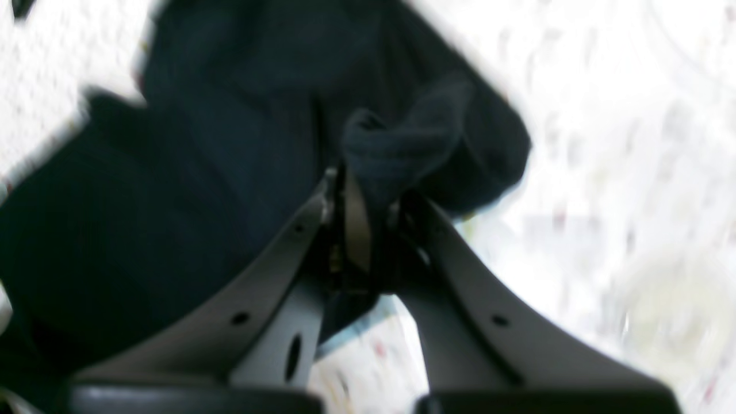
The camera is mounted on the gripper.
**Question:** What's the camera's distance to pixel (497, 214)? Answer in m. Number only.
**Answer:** 0.220

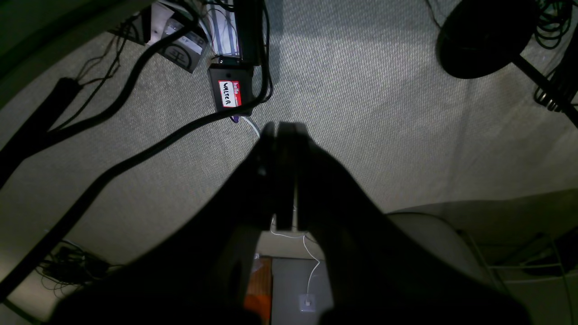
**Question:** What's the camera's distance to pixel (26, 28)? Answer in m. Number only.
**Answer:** 0.128

